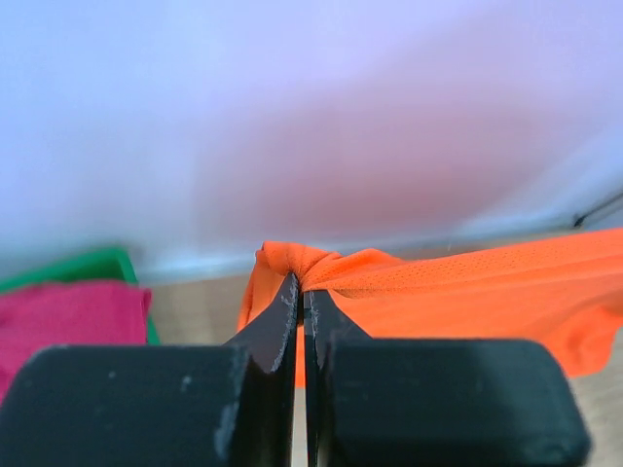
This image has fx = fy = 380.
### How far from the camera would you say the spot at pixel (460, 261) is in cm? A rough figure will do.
15

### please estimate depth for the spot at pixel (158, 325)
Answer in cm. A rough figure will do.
48

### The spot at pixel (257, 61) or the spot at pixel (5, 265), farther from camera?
spot at pixel (5, 265)

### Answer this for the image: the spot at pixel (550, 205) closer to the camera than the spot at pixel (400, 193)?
nope

